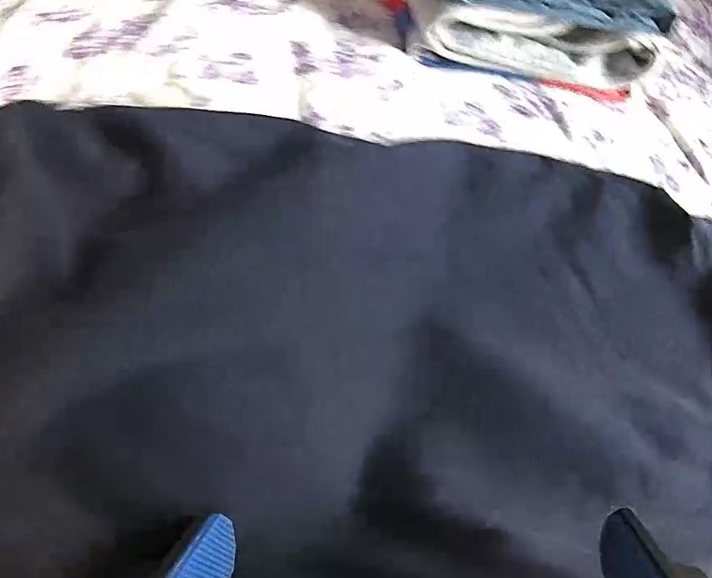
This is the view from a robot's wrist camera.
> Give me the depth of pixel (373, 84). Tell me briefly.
About 31.9cm.
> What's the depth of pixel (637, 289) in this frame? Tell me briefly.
Approximately 22.4cm.
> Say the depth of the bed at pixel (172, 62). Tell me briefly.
Looks like 27.3cm.
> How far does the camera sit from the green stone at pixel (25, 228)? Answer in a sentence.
I'd need a view that shows the green stone, and this one doesn't.
